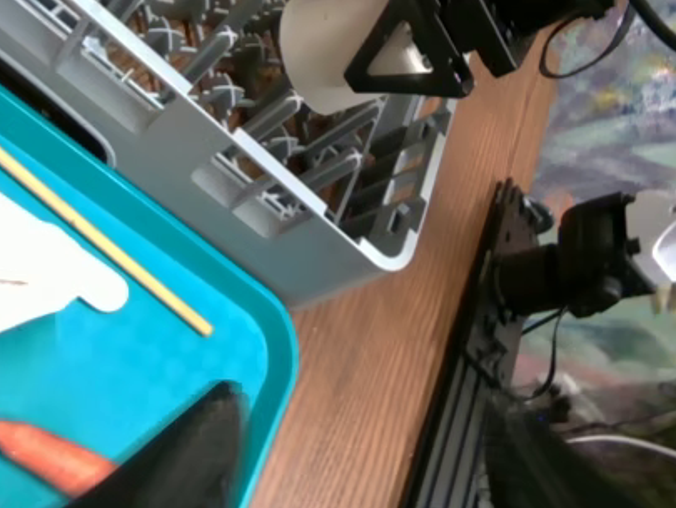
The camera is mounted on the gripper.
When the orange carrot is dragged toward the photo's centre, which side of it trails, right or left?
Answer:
Left.
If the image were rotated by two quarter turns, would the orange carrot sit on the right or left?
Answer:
Right.
